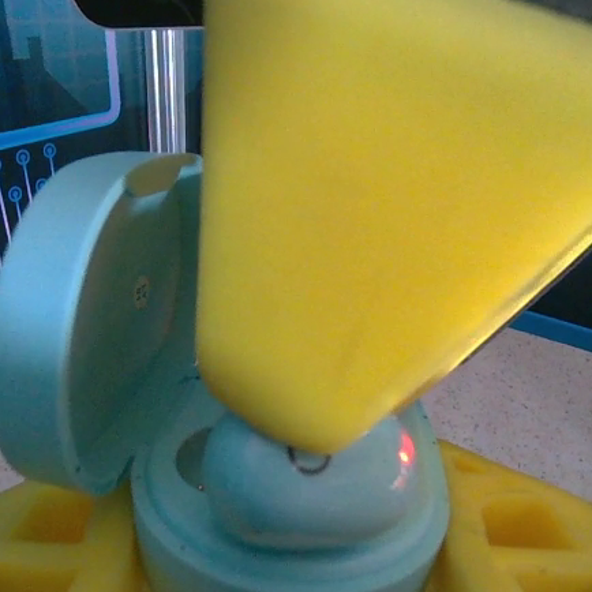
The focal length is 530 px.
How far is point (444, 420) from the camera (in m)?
0.445
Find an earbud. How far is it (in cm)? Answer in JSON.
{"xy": [278, 497], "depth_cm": 4.6}
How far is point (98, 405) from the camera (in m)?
0.060
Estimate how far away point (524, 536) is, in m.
0.064
